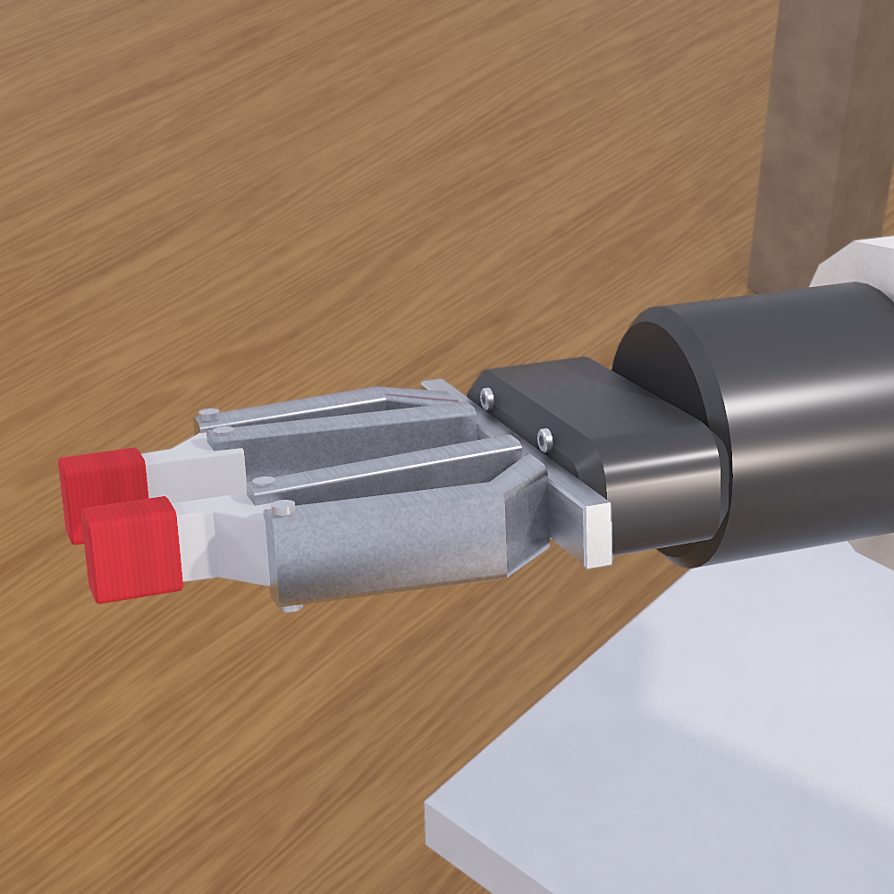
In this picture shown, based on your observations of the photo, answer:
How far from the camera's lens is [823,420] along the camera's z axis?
36.4 cm

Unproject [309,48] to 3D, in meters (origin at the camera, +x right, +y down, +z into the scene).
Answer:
(-0.201, -0.583, 2.543)

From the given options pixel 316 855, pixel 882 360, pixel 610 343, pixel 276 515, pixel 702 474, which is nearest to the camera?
pixel 276 515

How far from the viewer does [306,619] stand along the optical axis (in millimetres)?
1630

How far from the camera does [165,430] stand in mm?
1854

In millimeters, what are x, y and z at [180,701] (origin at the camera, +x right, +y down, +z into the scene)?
(-238, 227, 1553)

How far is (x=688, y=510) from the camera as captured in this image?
34.8cm

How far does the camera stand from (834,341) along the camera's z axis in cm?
37.1

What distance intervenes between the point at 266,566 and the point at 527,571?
135.6cm

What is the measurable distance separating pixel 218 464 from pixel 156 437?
4.923 ft

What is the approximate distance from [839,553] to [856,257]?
37.7 centimetres

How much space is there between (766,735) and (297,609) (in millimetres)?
391

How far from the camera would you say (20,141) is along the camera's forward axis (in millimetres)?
2341

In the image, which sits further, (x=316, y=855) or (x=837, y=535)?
(x=316, y=855)

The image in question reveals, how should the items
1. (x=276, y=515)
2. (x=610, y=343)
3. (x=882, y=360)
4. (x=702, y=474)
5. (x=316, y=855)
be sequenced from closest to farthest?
1. (x=276, y=515)
2. (x=702, y=474)
3. (x=882, y=360)
4. (x=316, y=855)
5. (x=610, y=343)

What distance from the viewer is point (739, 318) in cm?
37.2

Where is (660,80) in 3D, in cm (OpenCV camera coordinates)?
(30.1, -51.8, 245.3)

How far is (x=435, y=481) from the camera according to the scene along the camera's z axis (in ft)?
1.142

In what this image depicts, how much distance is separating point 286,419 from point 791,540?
11.4cm

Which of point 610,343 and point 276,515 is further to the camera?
point 610,343

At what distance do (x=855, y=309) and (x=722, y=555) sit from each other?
6.1 centimetres

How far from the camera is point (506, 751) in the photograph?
673 mm
